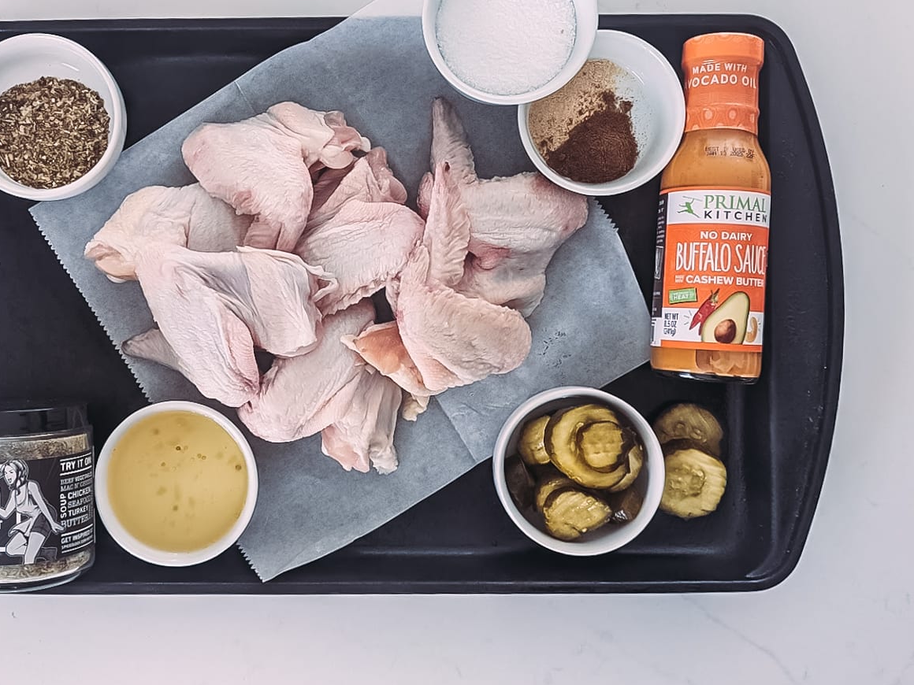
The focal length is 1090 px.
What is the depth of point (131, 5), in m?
0.59
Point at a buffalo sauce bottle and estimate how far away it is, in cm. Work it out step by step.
Pixel: (714, 222)
Edge pixels: (704, 378), (727, 32)
Size in the image = √((727 − 704)² + (378 − 32)²) = 347 px
Real size ≈ 16.3 cm
Distance = focal length × real size / size in the image = 1090 × 16.3 / 347 = 51.2 cm
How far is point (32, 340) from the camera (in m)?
0.55
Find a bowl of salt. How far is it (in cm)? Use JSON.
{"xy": [510, 17], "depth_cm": 51.6}
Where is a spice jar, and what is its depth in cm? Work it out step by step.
Pixel: (19, 498)
Edge pixels: (10, 590), (28, 407)
Size in the image = √((28 − 10)² + (590 − 407)²) = 184 px
Real size ≈ 8.4 cm
Distance = focal length × real size / size in the image = 1090 × 8.4 / 184 = 49.8 cm
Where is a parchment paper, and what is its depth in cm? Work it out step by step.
Pixel: (398, 124)
Edge pixels: (258, 69), (470, 467)
Size in the image = √((470 − 258)² + (467 − 69)²) = 451 px
Real size ≈ 22.8 cm
Distance = focal length × real size / size in the image = 1090 × 22.8 / 451 = 55.1 cm
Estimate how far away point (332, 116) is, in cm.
54.1
